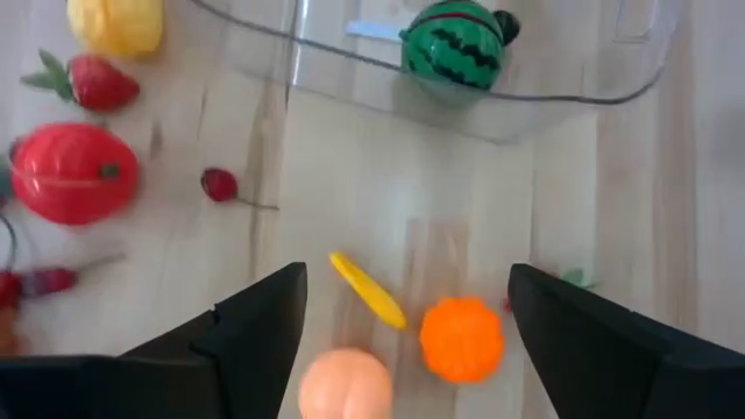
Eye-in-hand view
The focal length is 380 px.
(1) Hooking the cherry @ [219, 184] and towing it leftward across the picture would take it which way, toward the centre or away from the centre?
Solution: away from the centre
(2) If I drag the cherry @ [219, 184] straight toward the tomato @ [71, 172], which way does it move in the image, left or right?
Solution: left
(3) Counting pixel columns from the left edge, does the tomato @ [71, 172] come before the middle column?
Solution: yes
